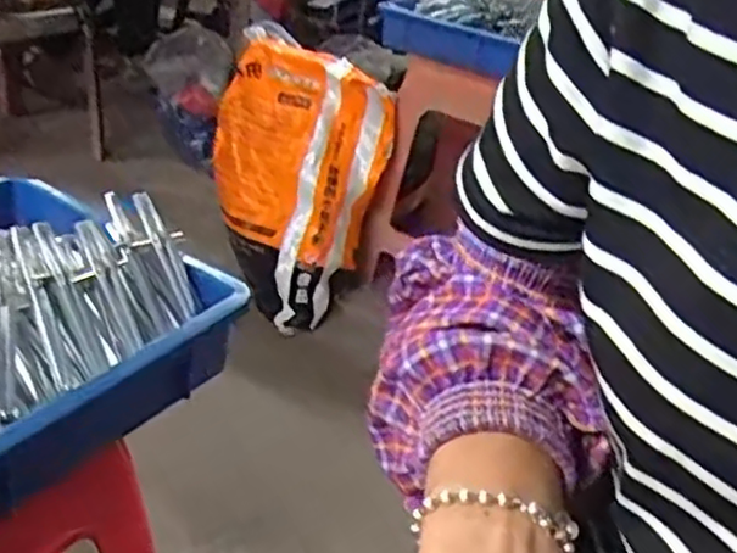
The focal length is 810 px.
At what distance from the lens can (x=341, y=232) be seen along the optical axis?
4.628 ft

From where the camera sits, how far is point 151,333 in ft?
1.999

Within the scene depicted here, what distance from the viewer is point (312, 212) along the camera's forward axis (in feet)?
4.521

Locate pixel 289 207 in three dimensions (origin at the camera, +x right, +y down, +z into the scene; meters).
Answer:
(-0.144, -0.125, 1.467)

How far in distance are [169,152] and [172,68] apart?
20.0 cm

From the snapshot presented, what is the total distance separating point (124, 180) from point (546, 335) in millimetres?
1797

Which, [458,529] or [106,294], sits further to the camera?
[106,294]

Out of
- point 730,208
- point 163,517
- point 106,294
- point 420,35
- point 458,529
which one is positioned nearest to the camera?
point 730,208

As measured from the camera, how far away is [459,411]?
0.328 meters

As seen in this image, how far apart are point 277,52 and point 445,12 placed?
29.8 centimetres

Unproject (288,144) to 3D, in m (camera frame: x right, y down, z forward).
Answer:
(-0.141, -0.232, 1.414)

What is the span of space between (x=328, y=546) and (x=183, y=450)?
24.8cm

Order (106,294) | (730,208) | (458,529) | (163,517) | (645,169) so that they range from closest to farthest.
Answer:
1. (730,208)
2. (645,169)
3. (458,529)
4. (106,294)
5. (163,517)

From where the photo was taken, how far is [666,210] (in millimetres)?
244

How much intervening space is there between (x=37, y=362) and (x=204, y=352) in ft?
0.366

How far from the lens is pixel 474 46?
1418 millimetres

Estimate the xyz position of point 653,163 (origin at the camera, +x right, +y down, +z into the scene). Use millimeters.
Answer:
(87, -35, 248)

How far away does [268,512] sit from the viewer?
3.594ft

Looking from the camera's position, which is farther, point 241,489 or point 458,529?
point 241,489

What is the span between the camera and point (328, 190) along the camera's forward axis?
4.566 ft

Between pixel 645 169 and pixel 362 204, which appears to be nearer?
pixel 645 169

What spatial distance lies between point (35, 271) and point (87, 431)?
108mm

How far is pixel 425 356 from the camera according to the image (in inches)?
13.52
